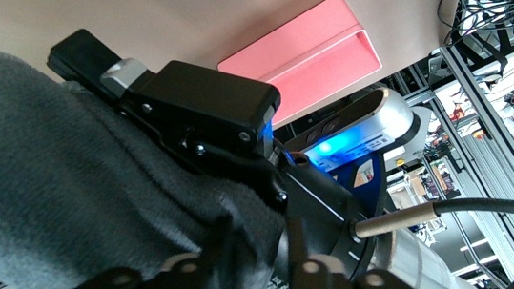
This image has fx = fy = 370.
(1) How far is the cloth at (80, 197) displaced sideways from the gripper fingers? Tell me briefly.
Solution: Around 68 mm left.
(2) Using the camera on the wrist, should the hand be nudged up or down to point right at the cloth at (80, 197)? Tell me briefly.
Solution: Up, in the image.
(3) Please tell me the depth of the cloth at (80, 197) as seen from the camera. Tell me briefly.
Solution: I'd estimate 142 mm.
